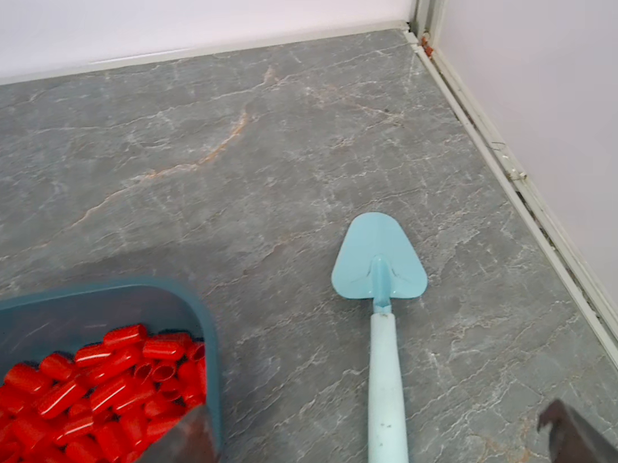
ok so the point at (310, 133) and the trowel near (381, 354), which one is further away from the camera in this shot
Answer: the point at (310, 133)
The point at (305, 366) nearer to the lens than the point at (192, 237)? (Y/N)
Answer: Y
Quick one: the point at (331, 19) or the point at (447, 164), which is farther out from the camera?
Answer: the point at (331, 19)
